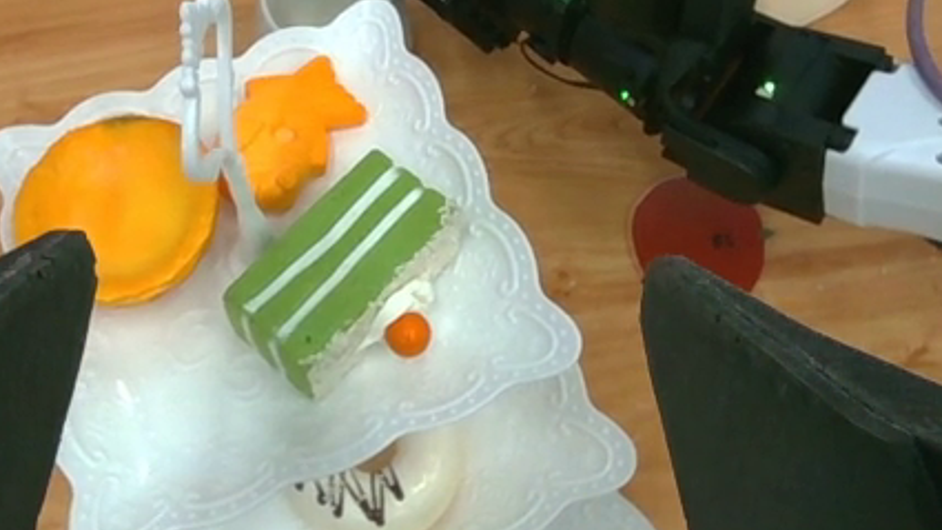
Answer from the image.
So in this shot, is the green layered cake right or left of the orange pastry? Return JSON.
Answer:
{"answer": "right"}
For alignment with the gripper, which side of the frame should the white three-tier stand at (521, 320) be shifted toward? Return JSON.
Answer:
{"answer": "left"}
Would a person carrying the orange star over to the orange pastry have to move it toward the right or the left side of the photo? Return JSON.
Answer:
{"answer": "left"}
